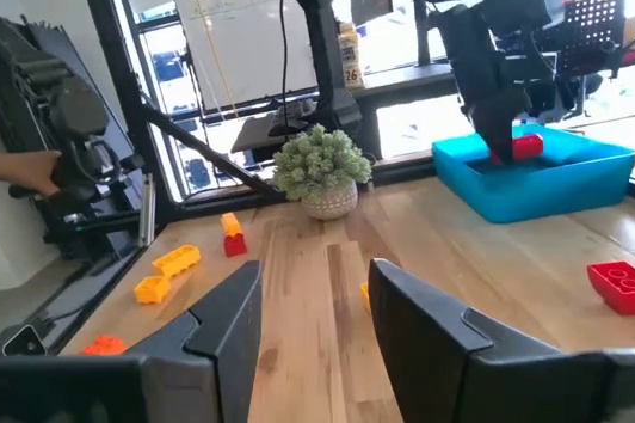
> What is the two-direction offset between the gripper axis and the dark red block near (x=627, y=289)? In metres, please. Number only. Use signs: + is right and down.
(0.277, 0.119)
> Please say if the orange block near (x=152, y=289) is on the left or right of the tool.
left
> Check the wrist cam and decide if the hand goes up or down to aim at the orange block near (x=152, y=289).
down
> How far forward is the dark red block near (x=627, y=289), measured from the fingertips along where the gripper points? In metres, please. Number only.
0.181
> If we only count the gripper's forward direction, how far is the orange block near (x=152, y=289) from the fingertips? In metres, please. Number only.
0.328
